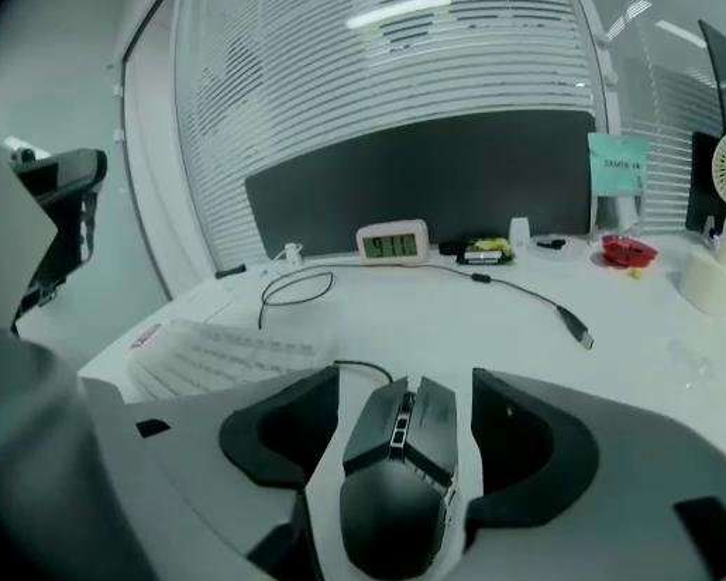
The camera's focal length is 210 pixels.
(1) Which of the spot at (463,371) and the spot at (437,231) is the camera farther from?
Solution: The spot at (437,231)
